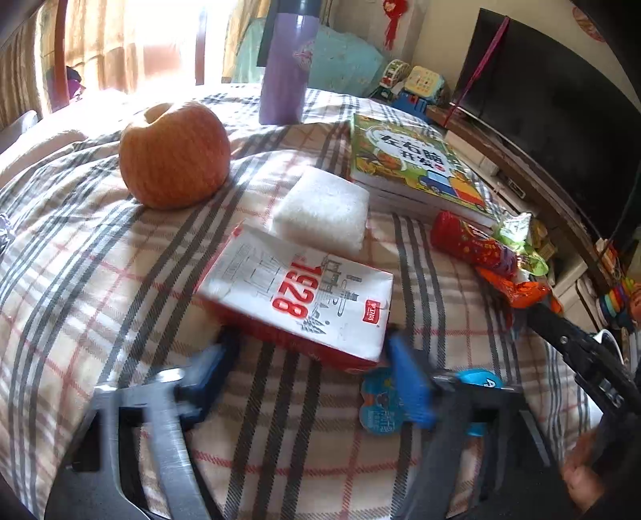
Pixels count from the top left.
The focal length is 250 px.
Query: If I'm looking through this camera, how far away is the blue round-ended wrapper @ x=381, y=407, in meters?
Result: 0.099 m
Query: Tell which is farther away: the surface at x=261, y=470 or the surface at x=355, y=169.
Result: the surface at x=355, y=169
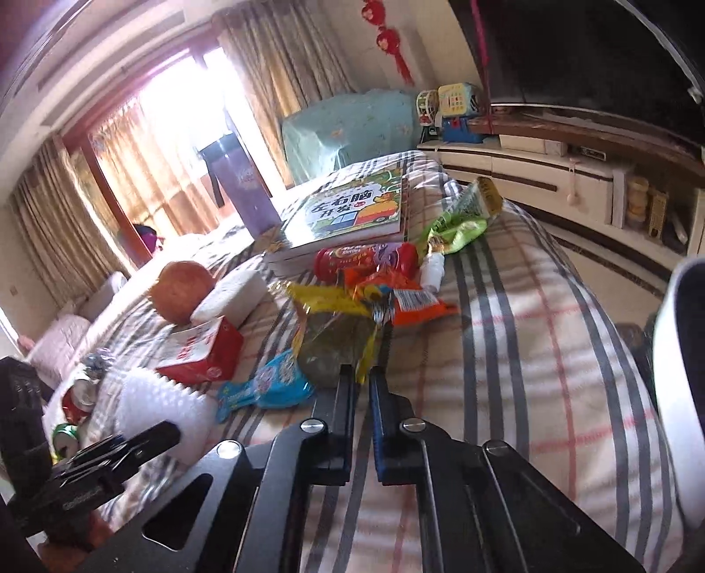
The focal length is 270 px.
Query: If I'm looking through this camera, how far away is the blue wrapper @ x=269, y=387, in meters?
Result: 0.163 m
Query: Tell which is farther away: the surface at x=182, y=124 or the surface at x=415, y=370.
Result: the surface at x=182, y=124
